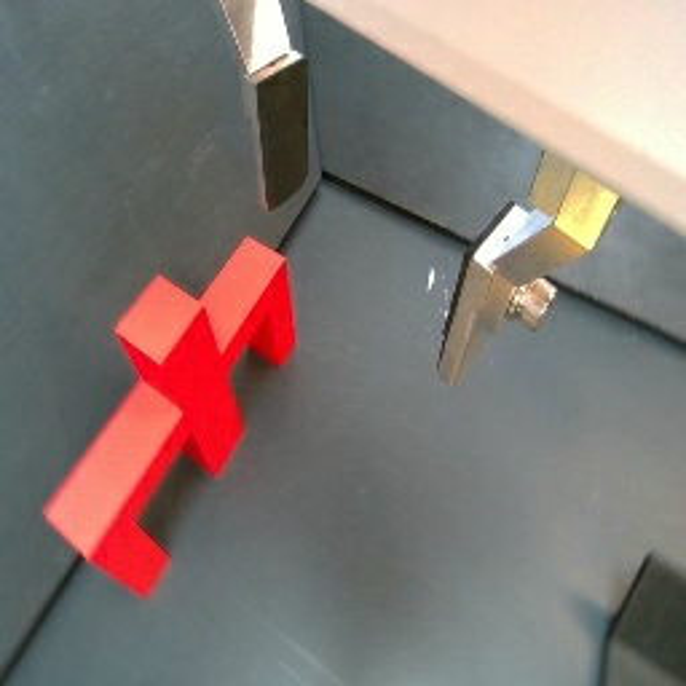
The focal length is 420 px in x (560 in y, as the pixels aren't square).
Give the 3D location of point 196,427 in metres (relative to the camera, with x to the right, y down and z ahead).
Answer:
(-0.076, 0.033, 0.230)

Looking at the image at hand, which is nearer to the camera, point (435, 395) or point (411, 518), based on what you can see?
point (411, 518)

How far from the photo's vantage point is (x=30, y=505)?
0.743ft

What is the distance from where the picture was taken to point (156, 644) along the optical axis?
227 mm

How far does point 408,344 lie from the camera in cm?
31.0

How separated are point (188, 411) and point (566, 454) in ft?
0.77

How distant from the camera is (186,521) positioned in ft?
0.84

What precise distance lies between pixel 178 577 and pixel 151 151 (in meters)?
0.21

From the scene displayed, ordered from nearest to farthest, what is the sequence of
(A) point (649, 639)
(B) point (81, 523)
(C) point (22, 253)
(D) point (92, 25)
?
(B) point (81, 523), (A) point (649, 639), (C) point (22, 253), (D) point (92, 25)

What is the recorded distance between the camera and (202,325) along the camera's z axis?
20.5cm

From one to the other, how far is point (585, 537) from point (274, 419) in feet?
0.66

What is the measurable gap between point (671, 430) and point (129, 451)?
0.33m

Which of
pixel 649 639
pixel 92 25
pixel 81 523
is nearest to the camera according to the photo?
pixel 81 523

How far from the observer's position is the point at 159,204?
0.28 metres

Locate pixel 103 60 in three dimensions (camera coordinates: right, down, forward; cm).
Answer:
(-14.8, -13.7, 26.6)

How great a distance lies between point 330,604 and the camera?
0.770 ft

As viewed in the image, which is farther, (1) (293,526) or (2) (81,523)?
(1) (293,526)

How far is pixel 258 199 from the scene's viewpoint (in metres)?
0.34

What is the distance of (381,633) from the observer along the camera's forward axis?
8.97 inches

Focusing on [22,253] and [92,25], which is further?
[92,25]

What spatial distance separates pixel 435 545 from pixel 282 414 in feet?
0.38

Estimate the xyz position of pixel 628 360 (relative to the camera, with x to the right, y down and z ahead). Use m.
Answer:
(0.212, 0.008, 0.301)

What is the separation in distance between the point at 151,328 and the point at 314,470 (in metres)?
0.12
